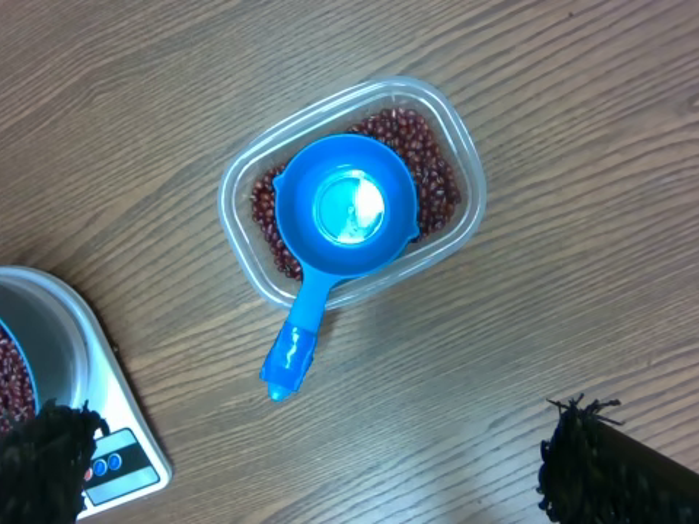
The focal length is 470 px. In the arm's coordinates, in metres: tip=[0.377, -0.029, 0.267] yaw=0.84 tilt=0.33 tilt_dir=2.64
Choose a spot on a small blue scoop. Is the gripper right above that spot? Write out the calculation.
Small blue scoop: pixel (344, 187)
Going straight down, the gripper lands at: (352, 281)
Offset right in the picture ≈ -0.006 m
Offset up in the picture ≈ 0.058 m
Picture right, in the arm's axes = (cos(yaw), sin(yaw)) = (cos(0.84), sin(0.84)) = (0.667, 0.745)
Picture up, in the arm's axes = (-sin(yaw), cos(yaw)) = (-0.745, 0.667)
Move = offset right × picture right + offset up × picture up = -0.006 × (0.667, 0.745) + 0.058 × (-0.745, 0.667) = (-0.047, 0.034) m
New position = tip + move = (0.377, -0.029) + (-0.047, 0.034) = (0.330, 0.005) m
Distance to move = √((-0.047)² + 0.034²) = 0.058 m
Lined up (within 0.02 m)? 0.058 ≥ 0.02, so no
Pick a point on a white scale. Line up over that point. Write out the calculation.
White scale: pixel (130, 467)
Going straight down, the gripper lands at: (352, 281)
Offset right in the picture ≈ -0.183 m
Offset up in the picture ≈ -0.169 m
Picture right, in the arm's axes = (cos(yaw), sin(yaw)) = (cos(0.84), sin(0.84)) = (0.667, 0.745)
Picture up, in the arm's axes = (-sin(yaw), cos(yaw)) = (-0.745, 0.667)
Move = offset right × picture right + offset up × picture up = -0.183 × (0.667, 0.745) + (-0.169) × (-0.745, 0.667) = (0.004, -0.249) m
New position = tip + move = (0.377, -0.029) + (0.004, -0.249) = (0.381, -0.278) m
Distance to move = √(0.004² + (-0.249)²) = 0.249 m
Lined up to begin with (within 0.02 m)? 0.249 ≥ 0.02, so no
